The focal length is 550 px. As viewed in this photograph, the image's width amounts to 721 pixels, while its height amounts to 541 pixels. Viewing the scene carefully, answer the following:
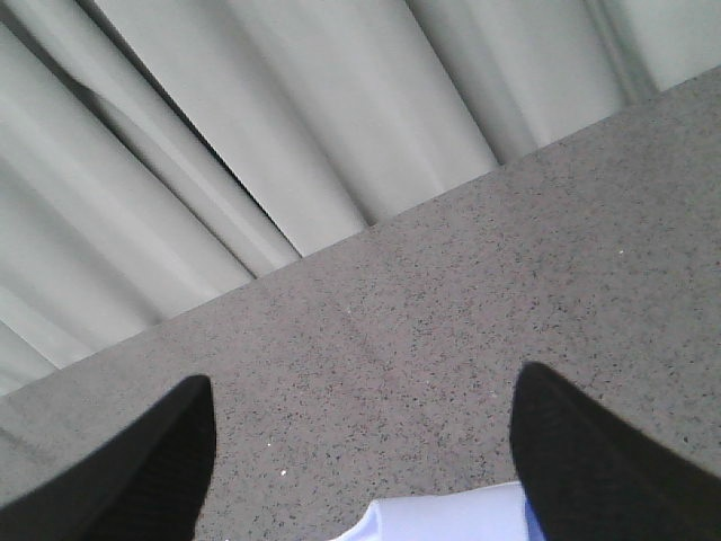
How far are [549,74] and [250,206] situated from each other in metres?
0.367

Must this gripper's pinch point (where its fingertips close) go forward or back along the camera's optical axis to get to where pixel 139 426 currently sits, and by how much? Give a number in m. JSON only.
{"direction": "back", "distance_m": 0.027}

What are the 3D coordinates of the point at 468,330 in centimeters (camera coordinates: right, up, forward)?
(8.6, -5.9, 45.6)

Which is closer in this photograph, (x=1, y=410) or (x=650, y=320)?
(x=650, y=320)

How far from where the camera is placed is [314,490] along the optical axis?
42.0 cm

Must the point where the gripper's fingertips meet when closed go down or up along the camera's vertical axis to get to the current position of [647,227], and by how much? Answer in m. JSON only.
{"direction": "up", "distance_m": 0.057}

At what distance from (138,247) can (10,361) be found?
0.340 meters

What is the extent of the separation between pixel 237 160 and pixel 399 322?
27.3 cm

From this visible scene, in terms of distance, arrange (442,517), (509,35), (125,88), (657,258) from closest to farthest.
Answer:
(442,517) → (657,258) → (509,35) → (125,88)

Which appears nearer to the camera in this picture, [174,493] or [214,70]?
[174,493]

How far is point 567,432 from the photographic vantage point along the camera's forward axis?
0.092 m

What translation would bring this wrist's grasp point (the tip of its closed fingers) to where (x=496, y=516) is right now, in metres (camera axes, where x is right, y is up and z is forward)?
(0.067, -0.100, 0.167)

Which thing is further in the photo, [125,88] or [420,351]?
[125,88]

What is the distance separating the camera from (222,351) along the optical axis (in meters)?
0.648

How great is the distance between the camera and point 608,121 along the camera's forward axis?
56.8cm

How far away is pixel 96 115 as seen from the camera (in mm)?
641

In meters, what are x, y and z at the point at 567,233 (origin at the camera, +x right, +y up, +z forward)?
(0.175, 0.022, 0.478)

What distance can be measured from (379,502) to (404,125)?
0.408m

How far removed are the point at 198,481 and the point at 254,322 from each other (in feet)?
1.848

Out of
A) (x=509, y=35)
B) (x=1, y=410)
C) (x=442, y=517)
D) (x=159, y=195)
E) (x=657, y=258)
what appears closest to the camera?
(x=442, y=517)

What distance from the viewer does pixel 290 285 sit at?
676mm

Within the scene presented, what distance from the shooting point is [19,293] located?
0.775m

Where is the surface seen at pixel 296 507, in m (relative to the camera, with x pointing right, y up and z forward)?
(-0.051, -0.187, 0.417)

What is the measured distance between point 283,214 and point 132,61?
23.0 cm

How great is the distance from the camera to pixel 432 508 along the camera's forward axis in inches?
11.88

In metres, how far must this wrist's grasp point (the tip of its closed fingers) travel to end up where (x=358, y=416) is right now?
0.349

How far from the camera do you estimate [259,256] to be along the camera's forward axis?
28.60 inches
